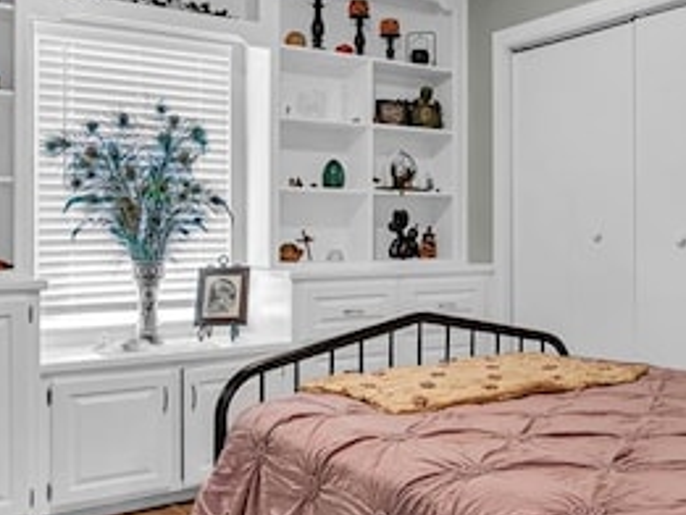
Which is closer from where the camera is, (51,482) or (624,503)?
(624,503)

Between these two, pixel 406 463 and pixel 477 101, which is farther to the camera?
pixel 477 101

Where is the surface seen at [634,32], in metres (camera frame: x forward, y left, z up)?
(3.73, -1.29, 0.99)

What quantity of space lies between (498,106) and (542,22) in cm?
50

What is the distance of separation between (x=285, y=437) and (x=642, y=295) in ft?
7.33

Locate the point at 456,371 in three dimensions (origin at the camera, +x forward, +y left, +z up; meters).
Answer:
(2.52, -0.33, -0.33)

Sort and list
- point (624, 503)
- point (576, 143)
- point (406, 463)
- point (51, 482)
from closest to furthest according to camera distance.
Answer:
point (624, 503)
point (406, 463)
point (51, 482)
point (576, 143)

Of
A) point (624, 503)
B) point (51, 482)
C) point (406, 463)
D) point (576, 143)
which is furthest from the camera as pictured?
point (576, 143)

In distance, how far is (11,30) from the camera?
3.68m

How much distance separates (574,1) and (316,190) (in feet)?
5.01

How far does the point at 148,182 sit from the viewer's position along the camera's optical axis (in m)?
3.76

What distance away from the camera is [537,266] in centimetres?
429

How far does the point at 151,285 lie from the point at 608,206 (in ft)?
6.80

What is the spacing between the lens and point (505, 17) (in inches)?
174

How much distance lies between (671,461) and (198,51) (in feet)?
10.5

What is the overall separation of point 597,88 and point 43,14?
243cm

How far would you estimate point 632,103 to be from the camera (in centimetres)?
375

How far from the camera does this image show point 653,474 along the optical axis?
1.54m

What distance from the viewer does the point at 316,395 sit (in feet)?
7.74

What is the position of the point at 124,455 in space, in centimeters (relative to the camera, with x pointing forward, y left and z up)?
(353, 87, -79)

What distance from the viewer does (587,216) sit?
399 cm

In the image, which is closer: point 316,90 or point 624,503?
point 624,503

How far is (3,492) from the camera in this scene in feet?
10.6
